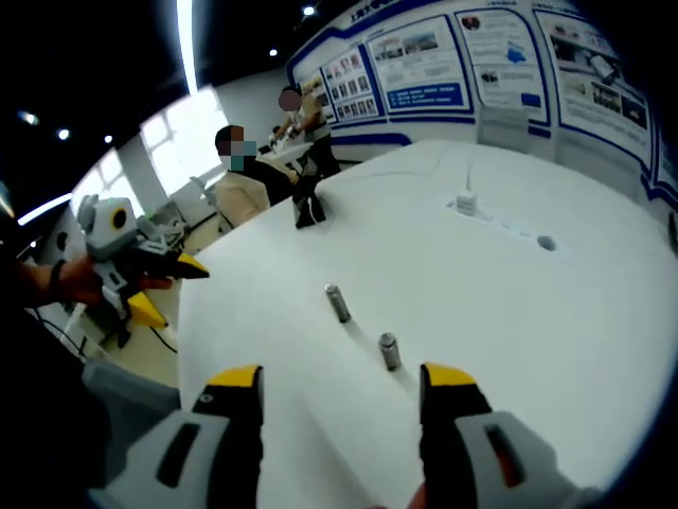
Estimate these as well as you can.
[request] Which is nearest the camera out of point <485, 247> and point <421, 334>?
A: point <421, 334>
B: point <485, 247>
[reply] A
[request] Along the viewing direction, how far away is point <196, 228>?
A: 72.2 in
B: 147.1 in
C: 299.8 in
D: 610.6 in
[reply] B
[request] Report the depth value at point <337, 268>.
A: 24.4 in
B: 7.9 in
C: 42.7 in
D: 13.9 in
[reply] D
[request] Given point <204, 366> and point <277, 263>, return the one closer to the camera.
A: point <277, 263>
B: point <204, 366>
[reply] B
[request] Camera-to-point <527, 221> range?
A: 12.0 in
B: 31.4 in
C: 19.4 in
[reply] A
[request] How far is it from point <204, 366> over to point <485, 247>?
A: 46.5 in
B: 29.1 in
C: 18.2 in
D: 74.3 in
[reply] C
